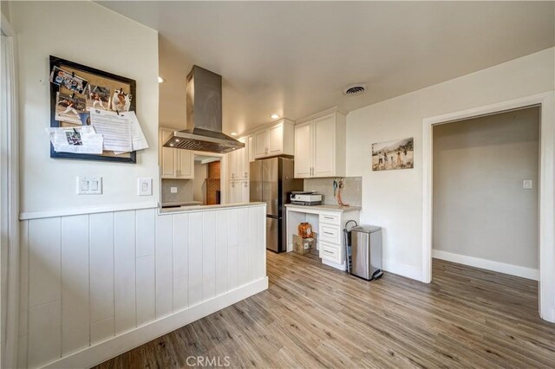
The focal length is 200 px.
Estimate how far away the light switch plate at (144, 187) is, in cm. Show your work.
Edge pixels: (145, 177), (145, 195)
Physical size ≈ 13.6 cm
Size in pixels = 195 − 177 = 18 px
Depth = focal length × physical size ÷ size in pixels = 200 × 13.6 ÷ 18 = 151.1 cm
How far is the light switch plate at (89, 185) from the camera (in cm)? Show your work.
Edge pixels: (76, 185), (102, 185)
Physical size ≈ 16.7 cm
Size in pixels = 102 − 76 = 26 px
Depth = focal length × physical size ÷ size in pixels = 200 × 16.7 ÷ 26 = 128.5 cm
